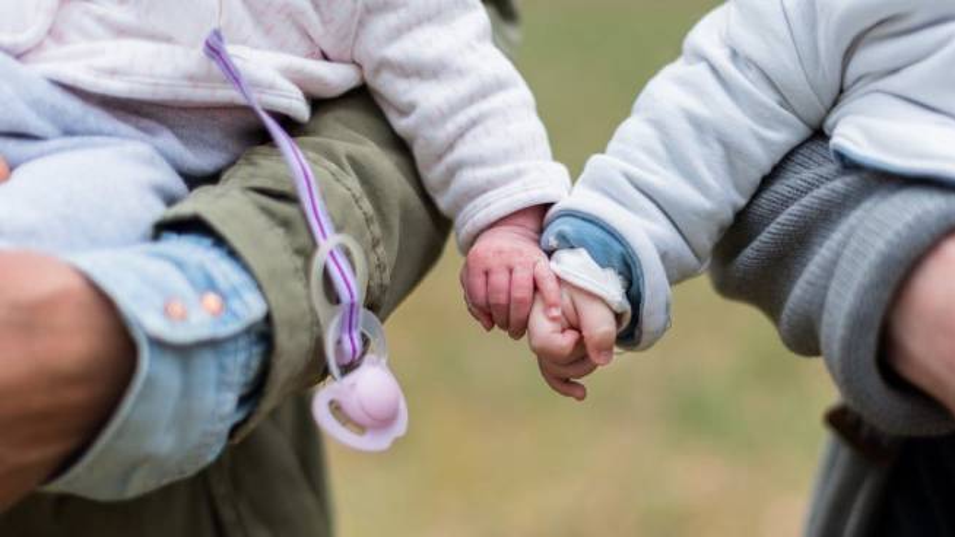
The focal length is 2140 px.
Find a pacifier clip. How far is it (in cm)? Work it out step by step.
Location: (345, 318)
Endpoints: (216, 29), (383, 450)
Size in the image = √((383 - 216)² + (450 - 29)²) = 453 px
Actual size ≈ 19.3 cm
Distance from the camera = focal length · actual size / size in the image = 2140 · 19.3 / 453 = 91.2 cm
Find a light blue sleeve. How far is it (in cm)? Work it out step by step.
Location: (173, 364)
Endpoints: (135, 495), (208, 238)
Size in the image = √((208 - 135)² + (495 - 238)²) = 267 px
Actual size ≈ 10.4 cm
Distance from the camera = focal length · actual size / size in the image = 2140 · 10.4 / 267 = 83.4 cm
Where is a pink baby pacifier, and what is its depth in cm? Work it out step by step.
Location: (365, 384)
Endpoints: (329, 241), (373, 450)
Size in the image = √((373 - 329)² + (450 - 241)²) = 214 px
Actual size ≈ 9.1 cm
Distance from the camera = focal length · actual size / size in the image = 2140 · 9.1 / 214 = 91.0 cm
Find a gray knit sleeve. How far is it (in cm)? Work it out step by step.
Location: (843, 269)
Endpoints: (802, 146), (898, 432)
Size in the image = √((898 - 802)² + (432 - 146)²) = 302 px
Actual size ≈ 12.8 cm
Distance from the camera = focal length · actual size / size in the image = 2140 · 12.8 / 302 = 90.7 cm
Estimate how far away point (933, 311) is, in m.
0.853
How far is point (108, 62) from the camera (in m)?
0.972
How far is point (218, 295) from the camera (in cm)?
84.3
